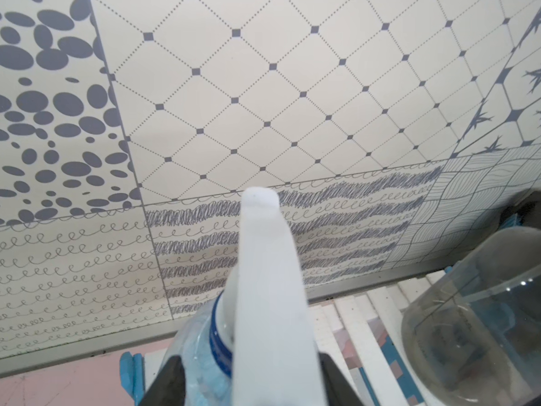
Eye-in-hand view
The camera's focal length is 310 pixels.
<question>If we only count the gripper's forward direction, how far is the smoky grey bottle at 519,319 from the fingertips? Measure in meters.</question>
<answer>The smoky grey bottle at 519,319: 0.051 metres.</answer>
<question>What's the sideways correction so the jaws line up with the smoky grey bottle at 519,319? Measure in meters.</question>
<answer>Looks like 0.138 metres to the right.</answer>
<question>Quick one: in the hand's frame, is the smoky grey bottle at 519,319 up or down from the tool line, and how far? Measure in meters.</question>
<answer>It's 0.035 metres down in the gripper's frame.</answer>
